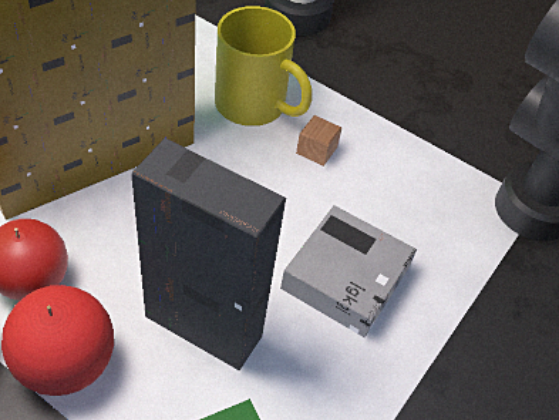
(1) What's the depth of the mug @ column 256, row 76 in this frame?
Solution: 67.0 cm
(2) In the actual world, the mug @ column 256, row 76 is how far from the box @ column 347, row 269?
Solution: 20.5 cm
(3) Which one is closer up, the point at column 413, row 30 or the point at column 141, row 83?
Solution: the point at column 141, row 83
(4) Please compute the straight-line distance between the point at column 413, row 30 and the point at column 323, row 313.
Solution: 39.9 cm
(5) How far does the point at column 84, row 399 lie from the point of view of this shot?
Solution: 52.9 cm
(6) Could you tell me how far apart the point at column 103, row 84 and the point at column 84, row 399 really are?
Solution: 24.7 cm
